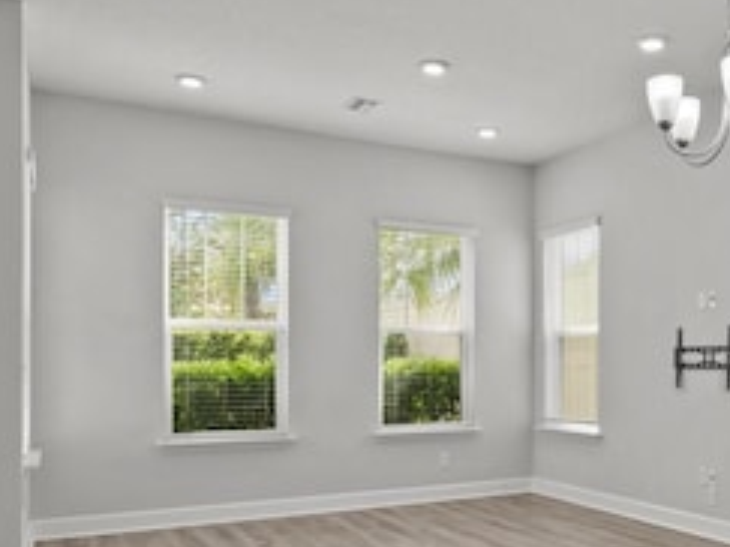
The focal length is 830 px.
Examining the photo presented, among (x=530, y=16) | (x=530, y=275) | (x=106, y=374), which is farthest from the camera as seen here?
(x=530, y=275)

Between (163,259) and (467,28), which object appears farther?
(163,259)

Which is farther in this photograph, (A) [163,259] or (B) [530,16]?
(A) [163,259]

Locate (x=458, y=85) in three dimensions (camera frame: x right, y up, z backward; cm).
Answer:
(67, 125, -572)

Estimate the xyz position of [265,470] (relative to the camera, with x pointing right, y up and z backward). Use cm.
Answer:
(-72, -156, -670)

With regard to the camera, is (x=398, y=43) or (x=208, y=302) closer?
(x=398, y=43)

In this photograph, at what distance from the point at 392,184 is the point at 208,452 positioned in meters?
2.63

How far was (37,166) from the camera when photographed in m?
6.40

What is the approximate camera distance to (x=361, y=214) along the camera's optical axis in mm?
7162

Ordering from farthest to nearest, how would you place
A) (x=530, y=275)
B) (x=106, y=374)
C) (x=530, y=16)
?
(x=530, y=275) → (x=106, y=374) → (x=530, y=16)

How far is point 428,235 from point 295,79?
6.84 feet

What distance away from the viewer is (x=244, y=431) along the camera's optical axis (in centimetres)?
670

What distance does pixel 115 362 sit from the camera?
6.45 m

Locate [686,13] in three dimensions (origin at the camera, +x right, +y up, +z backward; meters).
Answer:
(1.72, 1.39, -4.30)

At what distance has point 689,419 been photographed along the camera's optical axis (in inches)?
215

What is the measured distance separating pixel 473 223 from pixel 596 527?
9.79 feet

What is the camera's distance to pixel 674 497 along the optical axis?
5.54 meters

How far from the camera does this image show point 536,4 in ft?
14.4

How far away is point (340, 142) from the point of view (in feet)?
23.6

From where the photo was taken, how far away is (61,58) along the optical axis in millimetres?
5795

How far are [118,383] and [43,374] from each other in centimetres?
46

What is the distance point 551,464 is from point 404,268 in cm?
217

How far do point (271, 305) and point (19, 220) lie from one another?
90.5 inches
